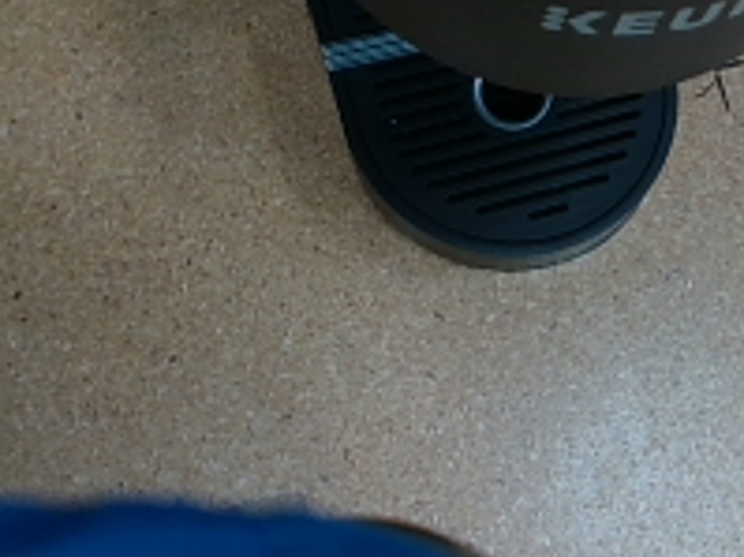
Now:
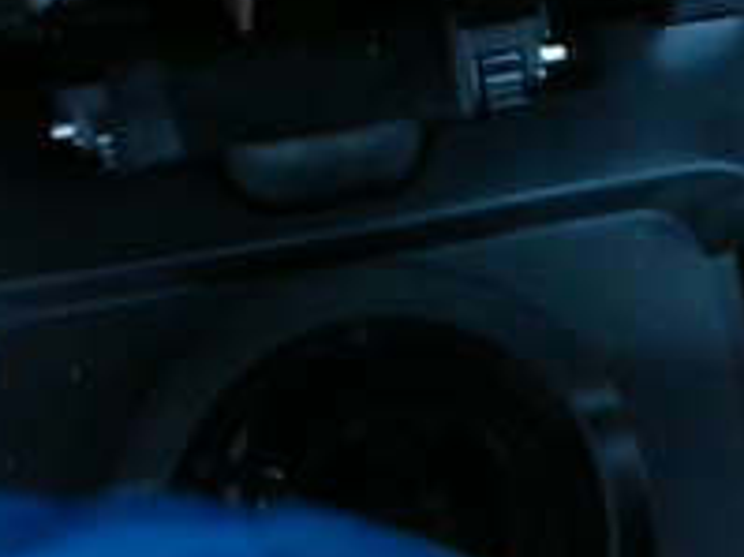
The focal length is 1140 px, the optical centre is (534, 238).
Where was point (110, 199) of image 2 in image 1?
out of view
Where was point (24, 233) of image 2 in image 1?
out of view
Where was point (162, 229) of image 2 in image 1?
out of view
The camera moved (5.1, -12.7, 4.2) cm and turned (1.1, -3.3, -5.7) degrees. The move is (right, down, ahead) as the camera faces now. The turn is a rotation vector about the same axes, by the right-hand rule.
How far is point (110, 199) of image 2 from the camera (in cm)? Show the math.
In image 1: out of view, so can't triangulate
Estimated depth ≈ 12.7 cm
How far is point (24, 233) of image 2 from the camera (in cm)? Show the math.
In image 1: out of view, so can't triangulate
Estimated depth ≈ 12.6 cm
